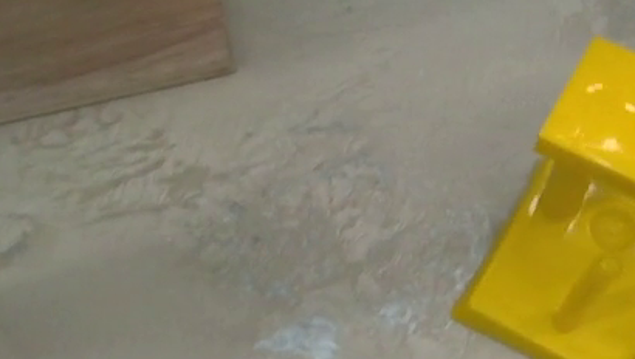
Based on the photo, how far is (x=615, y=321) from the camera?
0.771ft

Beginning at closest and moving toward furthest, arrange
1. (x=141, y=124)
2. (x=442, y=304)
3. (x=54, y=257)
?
(x=442, y=304), (x=54, y=257), (x=141, y=124)

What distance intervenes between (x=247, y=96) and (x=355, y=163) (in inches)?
2.43

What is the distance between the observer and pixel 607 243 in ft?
0.806

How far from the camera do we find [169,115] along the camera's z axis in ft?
1.046

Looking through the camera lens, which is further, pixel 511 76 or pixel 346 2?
pixel 346 2

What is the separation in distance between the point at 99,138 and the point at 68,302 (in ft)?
0.253

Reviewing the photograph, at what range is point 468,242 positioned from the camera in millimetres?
270

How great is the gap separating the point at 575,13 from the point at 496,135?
0.074 m

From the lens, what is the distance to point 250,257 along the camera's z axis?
0.283 metres

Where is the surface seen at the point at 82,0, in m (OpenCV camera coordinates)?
(-0.111, -0.084, 0.339)

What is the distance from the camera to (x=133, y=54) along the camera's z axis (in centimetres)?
32.1

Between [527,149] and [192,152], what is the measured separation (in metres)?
0.147

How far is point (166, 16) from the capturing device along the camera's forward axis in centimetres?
32.7

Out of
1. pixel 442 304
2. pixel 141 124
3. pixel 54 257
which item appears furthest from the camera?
pixel 141 124

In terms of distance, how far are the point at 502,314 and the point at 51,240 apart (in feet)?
0.637

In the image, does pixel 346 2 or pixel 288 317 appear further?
pixel 346 2

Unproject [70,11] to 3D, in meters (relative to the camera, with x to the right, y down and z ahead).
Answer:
(-0.116, -0.079, 0.337)

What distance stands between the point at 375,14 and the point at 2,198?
0.190 metres

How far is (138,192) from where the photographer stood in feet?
0.998

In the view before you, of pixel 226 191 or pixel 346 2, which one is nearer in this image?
pixel 226 191

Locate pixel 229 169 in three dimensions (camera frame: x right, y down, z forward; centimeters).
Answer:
(-3.8, -0.4, 30.2)

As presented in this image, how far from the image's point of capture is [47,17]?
33.8cm
